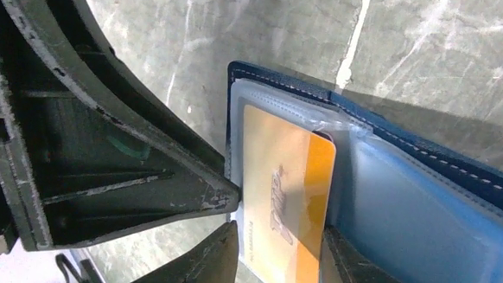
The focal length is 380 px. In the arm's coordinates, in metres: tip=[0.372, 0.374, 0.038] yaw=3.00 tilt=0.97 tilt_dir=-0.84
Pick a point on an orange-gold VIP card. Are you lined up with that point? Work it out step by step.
Orange-gold VIP card: pixel (289, 159)
Where the gripper would land if lowered straight down: (293, 225)
Offset right in the picture ≈ -0.001 m
Offset up in the picture ≈ 0.028 m
Picture right, in the arm's axes = (cos(yaw), sin(yaw)) = (cos(3.00), sin(3.00)) = (-0.990, 0.141)
Picture up, in the arm's axes = (-sin(yaw), cos(yaw)) = (-0.141, -0.990)
Move = offset right × picture right + offset up × picture up = -0.001 × (-0.990, 0.141) + 0.028 × (-0.141, -0.990) = (-0.003, -0.028) m
New position = tip + move = (0.372, 0.374) + (-0.003, -0.028) = (0.369, 0.346) m
Distance to move = √((-0.003)² + (-0.028)²) = 0.028 m
Lined up (within 0.02 m)? 0.028 ≥ 0.02, so no
